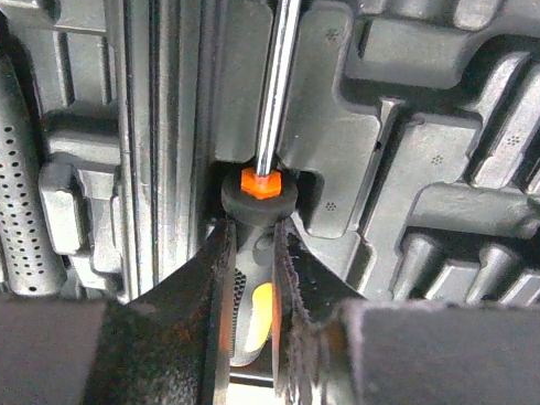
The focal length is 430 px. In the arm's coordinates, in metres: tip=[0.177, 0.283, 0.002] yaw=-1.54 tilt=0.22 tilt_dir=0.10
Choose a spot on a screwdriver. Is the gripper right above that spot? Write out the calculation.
Screwdriver: pixel (1, 136)
Going straight down, the gripper lands at: (252, 225)
Gap right in the picture ≈ -0.068 m
Gap up in the picture ≈ 0.043 m
Picture right, in the arm's axes = (cos(yaw), sin(yaw)) = (cos(-1.54), sin(-1.54)) = (0.031, -1.000)
Picture up, in the arm's axes = (-sin(yaw), cos(yaw)) = (1.000, 0.031)
Move = gap right · picture right + gap up · picture up = -0.068 · (0.031, -1.000) + 0.043 · (1.000, 0.031) = (0.041, 0.069) m
Goal = tip + move = (0.177, 0.283) + (0.041, 0.069) = (0.218, 0.352) m
Length of the move = √(0.041² + 0.069²) = 0.080 m
Lined up (within 0.02 m)? 0.080 ≥ 0.02, so no
